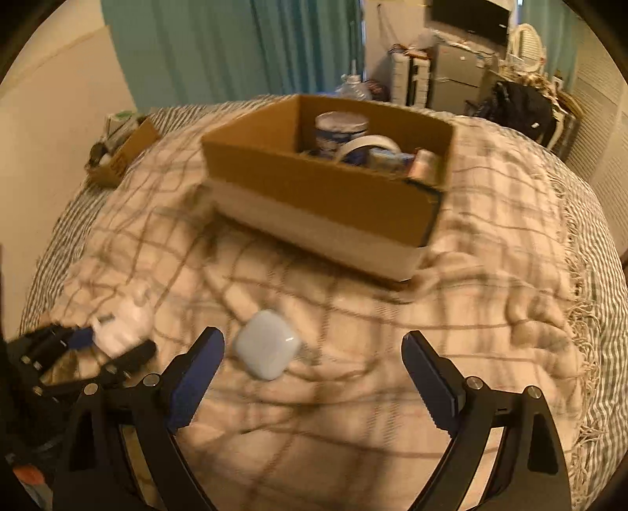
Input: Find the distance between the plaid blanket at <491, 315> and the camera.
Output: 18.5 cm
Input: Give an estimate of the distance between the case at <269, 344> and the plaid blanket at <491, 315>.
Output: 20.6 cm
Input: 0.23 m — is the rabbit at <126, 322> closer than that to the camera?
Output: yep
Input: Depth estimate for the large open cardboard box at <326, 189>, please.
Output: 15.6 cm
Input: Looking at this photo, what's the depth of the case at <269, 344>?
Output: 17.0 cm
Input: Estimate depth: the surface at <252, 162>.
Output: 17.1 cm
